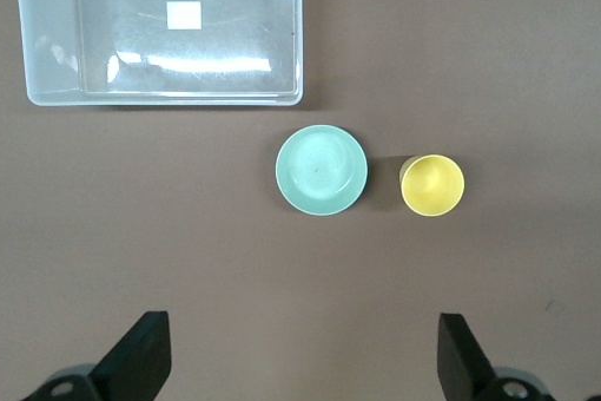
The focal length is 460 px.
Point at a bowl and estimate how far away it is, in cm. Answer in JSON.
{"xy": [321, 171], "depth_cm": 64.4}
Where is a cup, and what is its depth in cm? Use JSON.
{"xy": [433, 185], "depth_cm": 59.9}
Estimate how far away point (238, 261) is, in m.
0.66
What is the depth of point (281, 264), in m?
0.66
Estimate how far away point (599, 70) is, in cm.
62.7
